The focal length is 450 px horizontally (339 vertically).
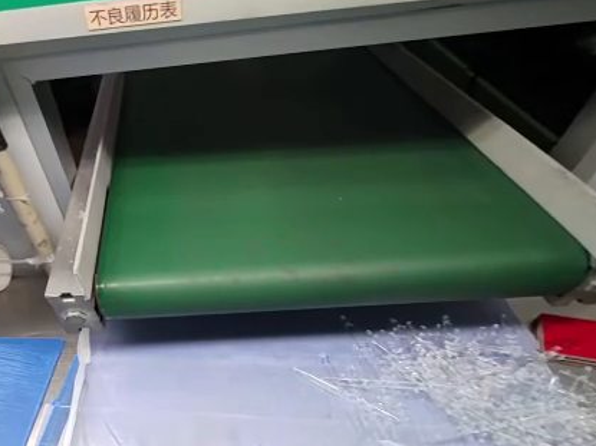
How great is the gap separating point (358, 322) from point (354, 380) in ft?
0.34

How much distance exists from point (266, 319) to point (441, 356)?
0.18 meters

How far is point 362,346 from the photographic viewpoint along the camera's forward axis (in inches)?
20.28

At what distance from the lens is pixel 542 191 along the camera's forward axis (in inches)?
21.25

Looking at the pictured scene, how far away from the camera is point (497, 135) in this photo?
2.037 ft

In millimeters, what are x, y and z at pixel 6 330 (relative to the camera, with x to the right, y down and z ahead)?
(-358, 165, 485)

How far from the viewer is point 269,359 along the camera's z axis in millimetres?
483

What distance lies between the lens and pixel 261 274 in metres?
0.42

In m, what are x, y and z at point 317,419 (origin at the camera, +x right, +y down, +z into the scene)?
(0.029, 0.243, 0.414)

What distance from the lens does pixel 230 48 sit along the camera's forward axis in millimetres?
473

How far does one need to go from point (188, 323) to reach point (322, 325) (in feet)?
0.51

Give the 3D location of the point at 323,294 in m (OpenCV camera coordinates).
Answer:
(0.026, 0.085, 0.435)

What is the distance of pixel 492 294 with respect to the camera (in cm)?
48.5

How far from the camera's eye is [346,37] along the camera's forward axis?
18.79 inches

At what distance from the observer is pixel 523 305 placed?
2.006 feet

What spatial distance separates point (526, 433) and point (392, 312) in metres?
0.20
